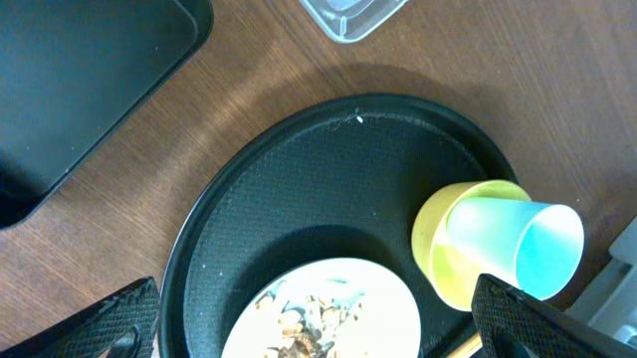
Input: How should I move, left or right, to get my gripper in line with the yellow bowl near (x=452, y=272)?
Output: Right.
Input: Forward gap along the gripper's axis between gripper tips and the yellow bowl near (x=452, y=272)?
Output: Approximately 158 mm.
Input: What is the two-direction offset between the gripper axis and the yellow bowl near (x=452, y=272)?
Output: 123 mm to the right; 136 mm down.
